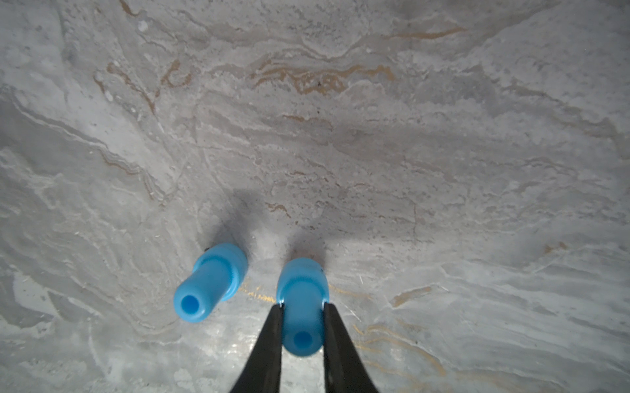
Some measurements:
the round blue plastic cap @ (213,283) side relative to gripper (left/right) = Left
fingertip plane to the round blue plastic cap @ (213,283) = 1.1 cm
